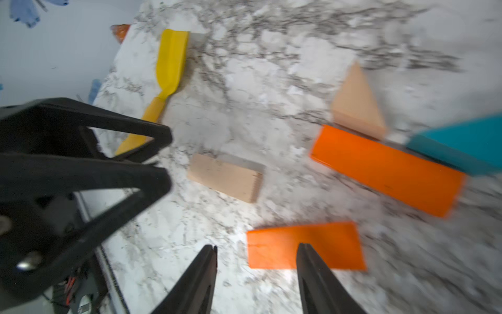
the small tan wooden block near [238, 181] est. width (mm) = 29
